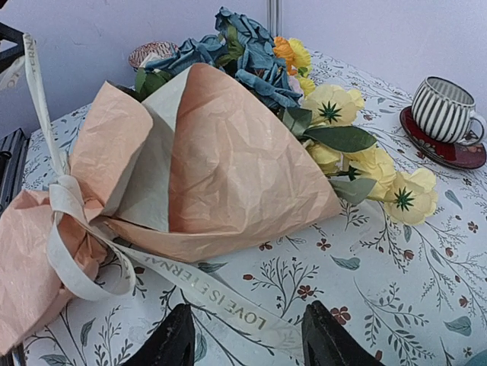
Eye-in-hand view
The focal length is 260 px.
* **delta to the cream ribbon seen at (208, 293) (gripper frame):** 3.1 cm left, 8.2 cm down and 8.0 cm forward
